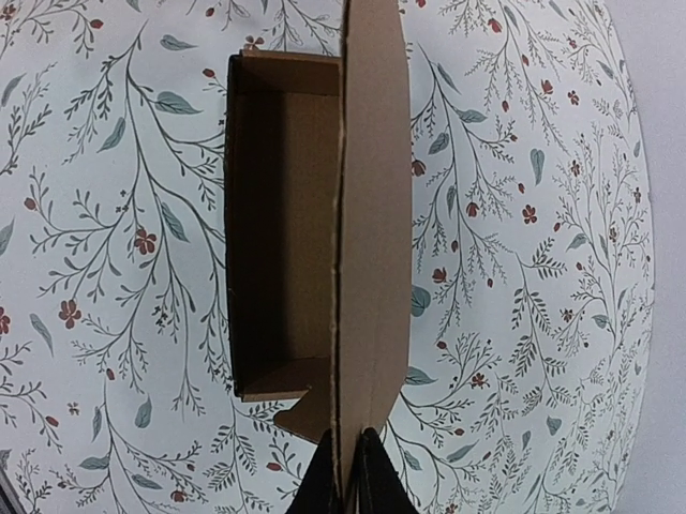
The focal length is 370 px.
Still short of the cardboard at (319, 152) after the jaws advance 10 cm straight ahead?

yes

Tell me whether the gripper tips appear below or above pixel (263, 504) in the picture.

above

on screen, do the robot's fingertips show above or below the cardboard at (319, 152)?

below

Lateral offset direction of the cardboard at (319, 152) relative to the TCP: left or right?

left

